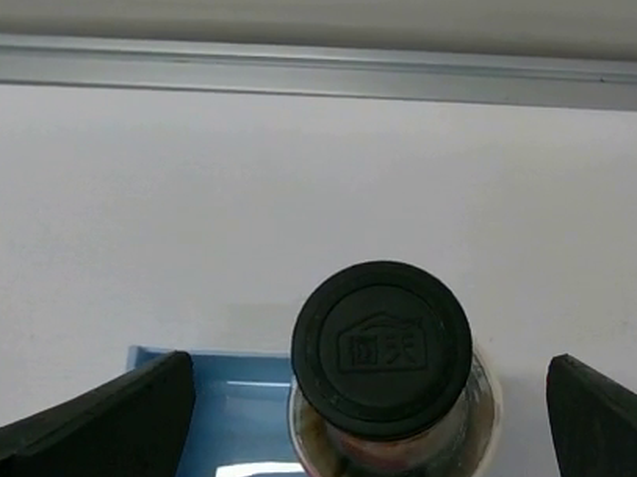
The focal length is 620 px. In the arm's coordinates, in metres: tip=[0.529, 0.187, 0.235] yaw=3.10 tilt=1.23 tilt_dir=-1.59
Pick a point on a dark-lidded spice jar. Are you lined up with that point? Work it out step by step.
Dark-lidded spice jar: at (396, 402)
Going straight down, the gripper lands at: (367, 368)
Gap right in the picture ≈ 0.010 m
Gap up in the picture ≈ -0.017 m
Picture right, in the arm's axes = (cos(yaw), sin(yaw)) = (cos(3.10), sin(3.10)) = (-0.999, 0.042)
Picture up, in the arm's axes = (-sin(yaw), cos(yaw)) = (-0.042, -0.999)
Move = gap right × picture right + gap up × picture up = 0.010 × (-0.999, 0.042) + (-0.017) × (-0.042, -0.999) = (-0.009, 0.017) m
New position = tip + move = (0.529, 0.187) + (-0.009, 0.017) = (0.520, 0.204) m
Distance to move = √((-0.009)² + 0.017²) = 0.019 m
Lined up (within 0.02 m)? 0.019 < 0.02, so yes
